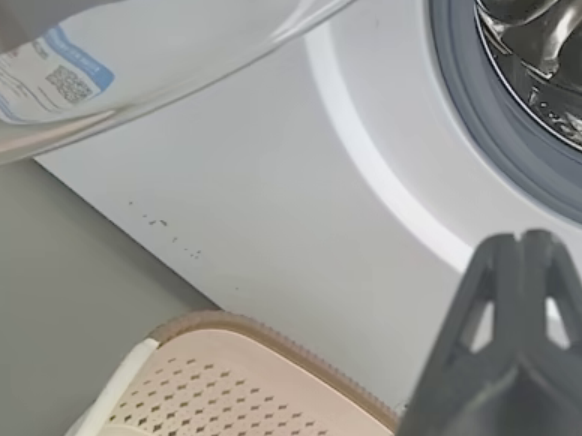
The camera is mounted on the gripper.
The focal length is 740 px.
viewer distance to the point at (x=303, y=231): 594 mm
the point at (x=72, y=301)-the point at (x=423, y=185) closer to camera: The point at (x=423, y=185)
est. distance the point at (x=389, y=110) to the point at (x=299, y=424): 249 mm
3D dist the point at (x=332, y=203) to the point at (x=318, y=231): 32 mm
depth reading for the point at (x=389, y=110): 521 mm
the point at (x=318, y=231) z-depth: 588 mm
